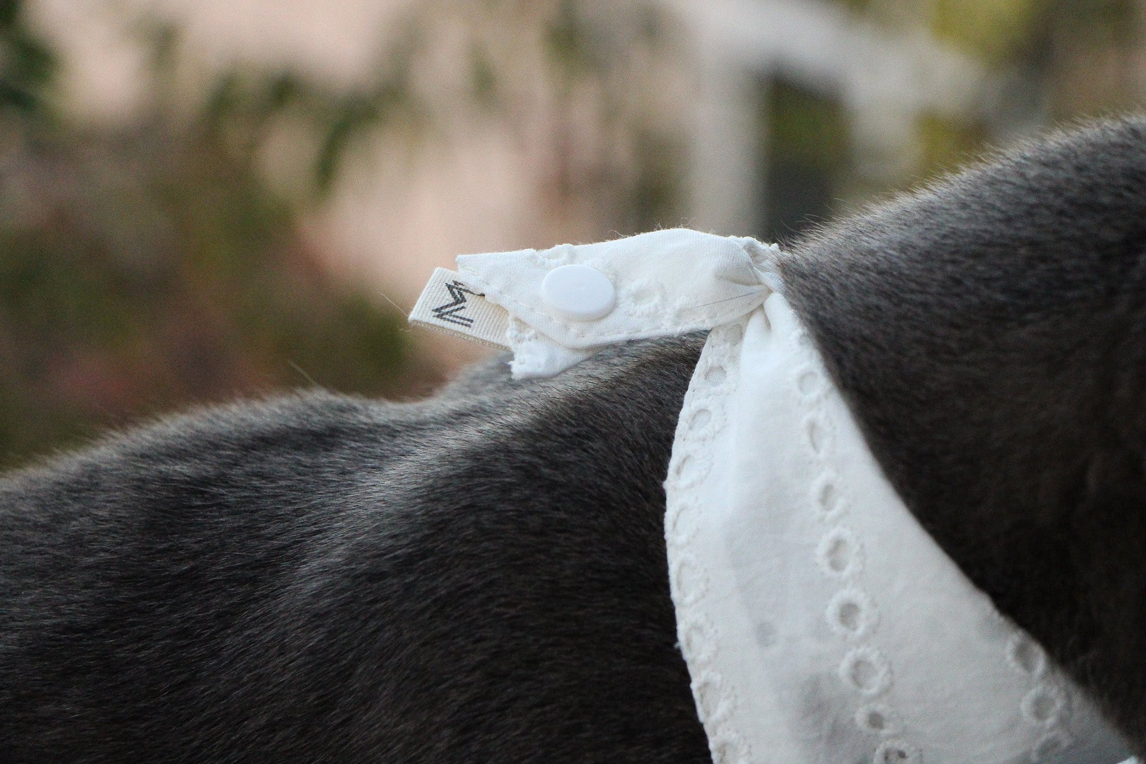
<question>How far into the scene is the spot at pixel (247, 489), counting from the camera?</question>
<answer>It's 31.7 cm away.</answer>
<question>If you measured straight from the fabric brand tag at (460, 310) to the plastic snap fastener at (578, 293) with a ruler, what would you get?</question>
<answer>Roughly 2.0 cm in a straight line.</answer>
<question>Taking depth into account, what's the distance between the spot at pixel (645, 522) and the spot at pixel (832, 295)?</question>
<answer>approx 4.4 cm</answer>
